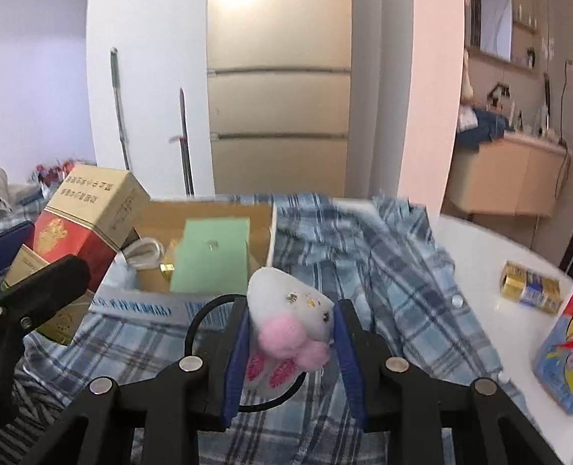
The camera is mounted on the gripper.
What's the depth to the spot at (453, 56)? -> 37.4 in
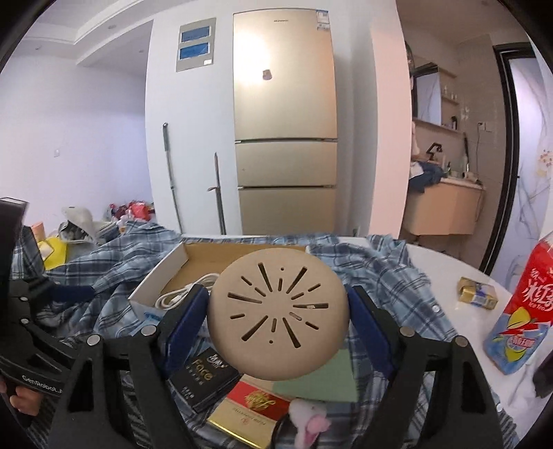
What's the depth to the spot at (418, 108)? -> 58.7 in
